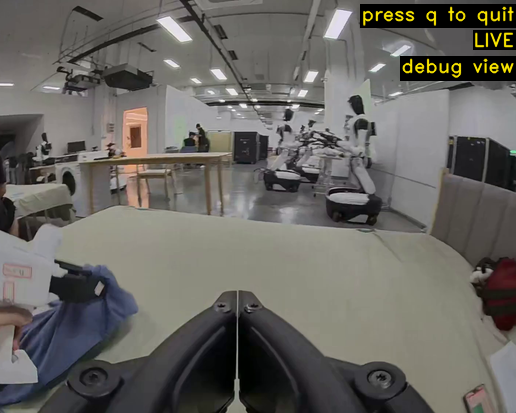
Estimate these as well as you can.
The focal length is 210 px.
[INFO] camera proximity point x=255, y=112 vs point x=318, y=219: point x=318, y=219
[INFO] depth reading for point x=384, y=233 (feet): 3.1
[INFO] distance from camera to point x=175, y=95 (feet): 21.0
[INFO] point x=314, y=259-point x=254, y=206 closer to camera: point x=314, y=259
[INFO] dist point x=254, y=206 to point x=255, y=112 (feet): 19.6
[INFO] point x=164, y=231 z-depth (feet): 2.9
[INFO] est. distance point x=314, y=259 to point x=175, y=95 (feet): 25.3
